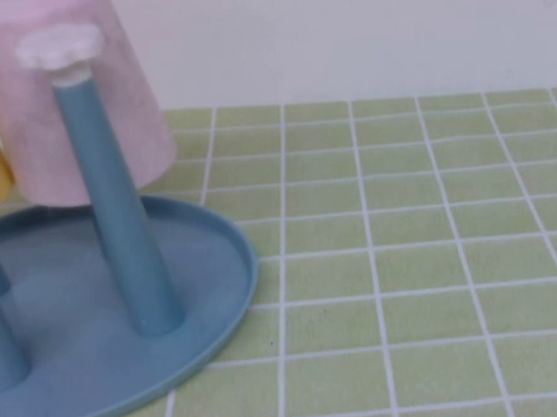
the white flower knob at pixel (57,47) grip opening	2.8 centimetres.
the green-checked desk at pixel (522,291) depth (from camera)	40.6 centimetres.
